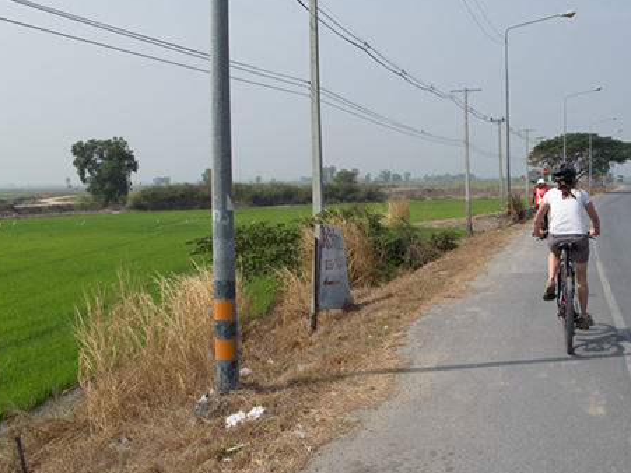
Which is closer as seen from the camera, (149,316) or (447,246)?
(149,316)

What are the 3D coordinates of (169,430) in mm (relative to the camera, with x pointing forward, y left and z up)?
(5674, 1275, -1709)

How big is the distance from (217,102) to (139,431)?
10.4 ft

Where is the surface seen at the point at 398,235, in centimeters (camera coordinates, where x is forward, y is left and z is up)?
(1620, -210, 1)

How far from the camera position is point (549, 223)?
276 inches

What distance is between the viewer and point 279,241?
543 inches

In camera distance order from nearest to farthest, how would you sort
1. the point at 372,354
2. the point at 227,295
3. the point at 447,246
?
the point at 227,295 < the point at 372,354 < the point at 447,246

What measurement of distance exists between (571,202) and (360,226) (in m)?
7.99

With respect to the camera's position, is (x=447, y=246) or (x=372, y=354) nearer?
(x=372, y=354)

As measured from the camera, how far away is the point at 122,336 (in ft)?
26.3

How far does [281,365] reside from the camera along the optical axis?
297 inches

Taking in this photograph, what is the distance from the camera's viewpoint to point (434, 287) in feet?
36.8

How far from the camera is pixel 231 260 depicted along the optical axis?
5.87m

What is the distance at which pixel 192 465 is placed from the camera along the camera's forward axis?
432 cm

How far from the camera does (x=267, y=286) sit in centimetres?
1511

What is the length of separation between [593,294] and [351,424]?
20.5 feet

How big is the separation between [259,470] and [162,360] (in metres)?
3.87

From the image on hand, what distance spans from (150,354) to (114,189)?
75230mm

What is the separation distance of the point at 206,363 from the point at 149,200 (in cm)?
7141

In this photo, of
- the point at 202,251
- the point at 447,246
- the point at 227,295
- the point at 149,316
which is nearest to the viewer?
the point at 227,295

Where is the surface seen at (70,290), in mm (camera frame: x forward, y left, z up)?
(16510, 6077, -1369)

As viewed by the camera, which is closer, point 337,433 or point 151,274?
point 337,433

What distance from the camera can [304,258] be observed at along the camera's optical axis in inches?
488
